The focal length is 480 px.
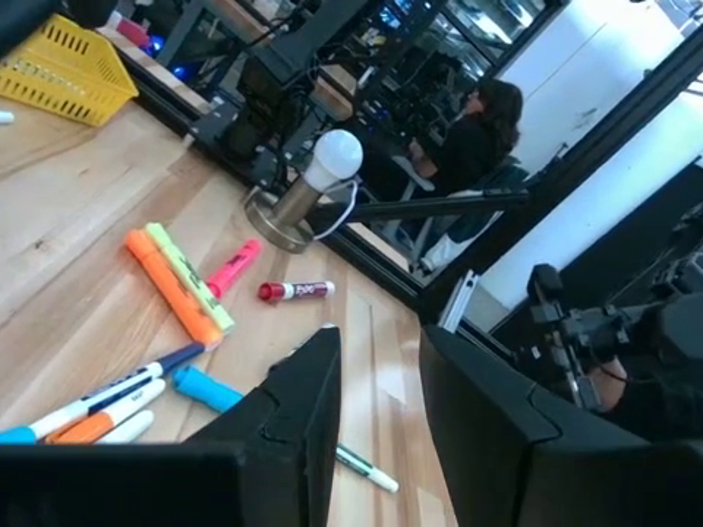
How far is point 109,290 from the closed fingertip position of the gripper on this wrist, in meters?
0.299

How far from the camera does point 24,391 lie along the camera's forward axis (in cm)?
25.0

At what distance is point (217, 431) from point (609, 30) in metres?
4.366

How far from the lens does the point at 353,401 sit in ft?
1.502

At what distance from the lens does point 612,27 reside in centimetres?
354.8

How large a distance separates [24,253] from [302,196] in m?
0.323

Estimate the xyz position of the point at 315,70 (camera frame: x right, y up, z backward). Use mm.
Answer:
(-45, 242, -595)

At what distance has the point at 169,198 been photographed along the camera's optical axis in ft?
1.606

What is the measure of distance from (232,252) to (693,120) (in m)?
3.997

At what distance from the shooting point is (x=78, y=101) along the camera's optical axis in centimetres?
45.3

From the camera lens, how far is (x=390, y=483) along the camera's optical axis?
39.4cm

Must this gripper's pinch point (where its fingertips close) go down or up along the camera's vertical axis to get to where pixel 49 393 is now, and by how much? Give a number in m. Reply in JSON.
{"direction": "down", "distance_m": 0.053}

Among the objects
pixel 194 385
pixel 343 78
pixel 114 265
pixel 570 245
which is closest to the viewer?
pixel 194 385

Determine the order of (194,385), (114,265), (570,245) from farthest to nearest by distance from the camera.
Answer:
(570,245) → (114,265) → (194,385)

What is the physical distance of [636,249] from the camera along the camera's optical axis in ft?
8.812

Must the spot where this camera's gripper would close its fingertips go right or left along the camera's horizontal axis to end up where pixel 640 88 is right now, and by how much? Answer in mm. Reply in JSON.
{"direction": "right", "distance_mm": 352}

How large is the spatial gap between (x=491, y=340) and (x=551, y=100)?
3.423 m

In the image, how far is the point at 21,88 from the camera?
418 millimetres

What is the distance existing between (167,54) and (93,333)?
74.64 inches

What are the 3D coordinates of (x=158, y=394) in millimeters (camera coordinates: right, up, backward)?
(-127, -86, -307)

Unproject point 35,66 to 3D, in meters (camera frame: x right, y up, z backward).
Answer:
(-0.277, 0.173, -0.408)

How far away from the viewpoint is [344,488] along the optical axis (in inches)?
14.42

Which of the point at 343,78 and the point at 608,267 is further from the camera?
the point at 608,267

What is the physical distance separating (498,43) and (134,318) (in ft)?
12.756

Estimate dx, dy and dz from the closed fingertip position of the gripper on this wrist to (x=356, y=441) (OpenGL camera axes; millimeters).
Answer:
(-3, -136, -306)

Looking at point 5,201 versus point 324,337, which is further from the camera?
point 5,201
